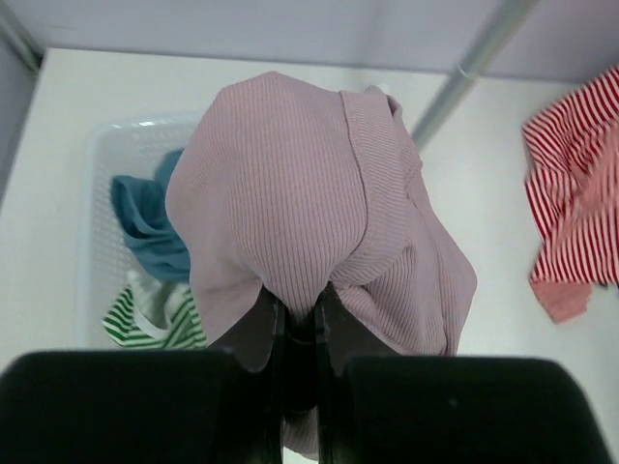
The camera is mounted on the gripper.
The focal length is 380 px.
Q: What depth would a depth sensor at the camera report for the spot at pixel (36, 277)? (in m)
A: 0.487
Q: More than 0.06m between the camera and the spot at pixel (322, 182)? True or false?
A: true
Q: From this vantage point, how far off is the spot at pixel (587, 144)? (in m)
A: 0.590
Q: Which lies at the greater depth: the spot at pixel (113, 133) or the spot at pixel (361, 260)?
A: spot at pixel (113, 133)
Q: what's the real distance the spot at pixel (113, 133) to the spot at pixel (322, 182)
(in m)
A: 0.432
Q: Camera-to-spot at pixel (379, 143) range? (in m)
A: 0.142
Q: How far does the camera sit from the spot at pixel (127, 290)? (in m)
A: 0.438
Q: How far do you reckon the spot at pixel (379, 143) is from the spot at pixel (36, 277)? (in m)
A: 0.525
